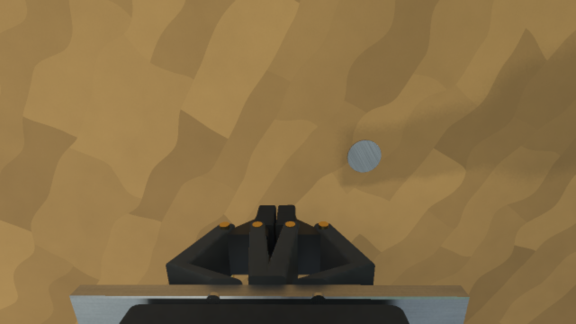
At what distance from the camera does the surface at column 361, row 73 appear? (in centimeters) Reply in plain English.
The z-distance from the camera to the surface at column 361, row 73 is 17.4 cm.
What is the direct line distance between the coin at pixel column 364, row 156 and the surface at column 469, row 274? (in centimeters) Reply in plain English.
The distance of the coin at pixel column 364, row 156 from the surface at column 469, row 274 is about 14.4 cm.
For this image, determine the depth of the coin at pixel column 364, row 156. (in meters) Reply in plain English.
Seen from the camera, the coin at pixel column 364, row 156 lies at a depth of 0.190 m.
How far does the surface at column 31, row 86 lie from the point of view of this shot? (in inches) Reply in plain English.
In this image, the depth of the surface at column 31, row 86 is roughly 6.7 in.
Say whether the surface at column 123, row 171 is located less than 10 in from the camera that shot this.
yes
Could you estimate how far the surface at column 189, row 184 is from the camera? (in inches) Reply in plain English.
From the viewpoint of this photo, the surface at column 189, row 184 is 7.7 in away.
